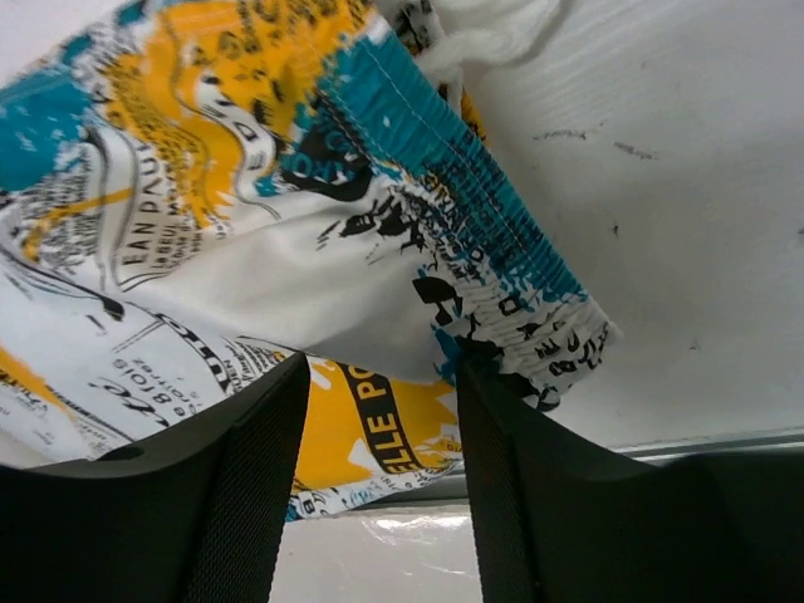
Do you need to move left to be aligned with the fabric @ (x=239, y=189)? Yes or no?
yes

In gripper-forward terms, how far away is the fabric @ (x=239, y=189) from the tips?
Around 1.7 inches to go.

How far is the gathered teal waistband @ (x=528, y=295) from me, looking through this camera?
5.2 inches, roughly.

how much left or right till im lined up with the gathered teal waistband @ (x=528, y=295)
I'd say 1.6 inches to the right.

